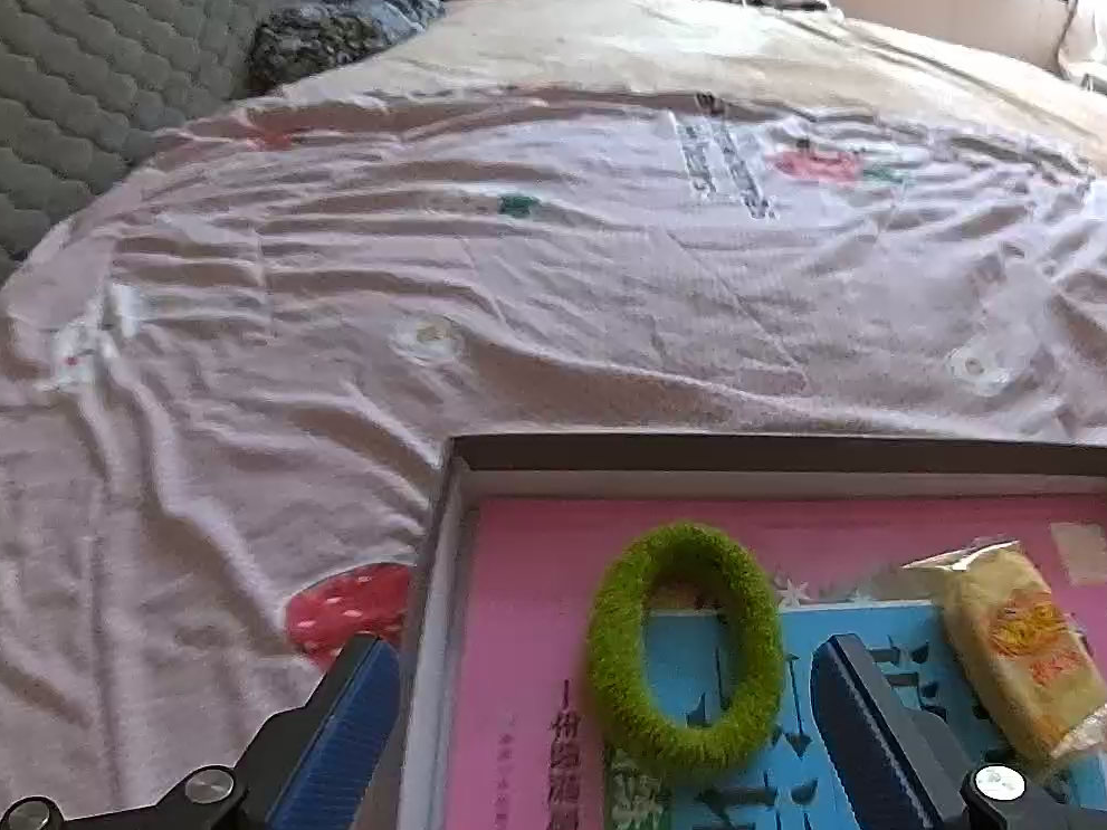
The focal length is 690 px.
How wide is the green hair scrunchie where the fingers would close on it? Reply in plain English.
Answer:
6.0 centimeters wide.
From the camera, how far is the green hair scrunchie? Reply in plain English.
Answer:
The depth is 22.7 centimeters.
